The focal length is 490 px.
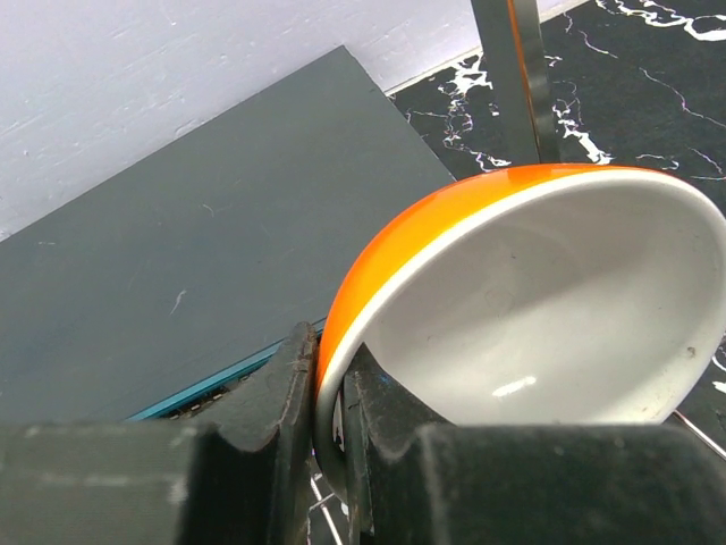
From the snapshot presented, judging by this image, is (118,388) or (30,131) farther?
(30,131)

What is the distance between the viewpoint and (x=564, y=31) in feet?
1.345

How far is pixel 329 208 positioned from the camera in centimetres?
30.9

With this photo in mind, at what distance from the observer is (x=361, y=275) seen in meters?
0.117

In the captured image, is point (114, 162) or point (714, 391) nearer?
point (714, 391)

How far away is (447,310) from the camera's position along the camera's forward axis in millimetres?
166

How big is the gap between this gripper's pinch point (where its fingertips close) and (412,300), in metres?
0.030

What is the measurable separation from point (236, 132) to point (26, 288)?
8.63 inches

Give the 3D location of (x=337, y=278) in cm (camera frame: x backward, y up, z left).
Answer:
(-27.0, -0.3, 1.4)

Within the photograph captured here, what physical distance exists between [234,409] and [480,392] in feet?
0.365

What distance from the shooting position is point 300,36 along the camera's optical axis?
17.11 inches

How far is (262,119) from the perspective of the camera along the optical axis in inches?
16.29

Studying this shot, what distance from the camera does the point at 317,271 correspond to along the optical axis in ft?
0.913

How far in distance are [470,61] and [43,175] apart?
0.424 meters

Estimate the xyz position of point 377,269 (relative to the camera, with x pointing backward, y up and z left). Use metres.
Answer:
(-0.110, 0.001, -0.003)

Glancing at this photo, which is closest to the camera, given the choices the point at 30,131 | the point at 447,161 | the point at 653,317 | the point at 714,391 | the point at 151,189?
the point at 653,317

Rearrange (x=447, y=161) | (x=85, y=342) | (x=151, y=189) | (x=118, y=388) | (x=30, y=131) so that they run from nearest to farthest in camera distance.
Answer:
(x=118, y=388) < (x=85, y=342) < (x=447, y=161) < (x=151, y=189) < (x=30, y=131)

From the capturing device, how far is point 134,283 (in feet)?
1.111

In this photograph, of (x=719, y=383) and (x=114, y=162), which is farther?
(x=114, y=162)

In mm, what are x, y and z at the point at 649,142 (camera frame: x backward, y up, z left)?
(-306, 79, -174)

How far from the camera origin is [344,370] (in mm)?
106

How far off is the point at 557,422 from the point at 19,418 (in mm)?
312

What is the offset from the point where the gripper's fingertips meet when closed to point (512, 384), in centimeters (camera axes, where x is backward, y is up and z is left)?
(-2.4, -2.0, -6.2)

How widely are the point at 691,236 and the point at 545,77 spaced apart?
0.071 m

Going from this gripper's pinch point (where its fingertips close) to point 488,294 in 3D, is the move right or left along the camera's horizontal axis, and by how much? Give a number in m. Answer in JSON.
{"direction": "right", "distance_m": 0.053}

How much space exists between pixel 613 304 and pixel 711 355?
2.9 centimetres

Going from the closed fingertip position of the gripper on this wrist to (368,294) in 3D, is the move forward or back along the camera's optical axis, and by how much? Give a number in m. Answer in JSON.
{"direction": "back", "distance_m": 0.045}
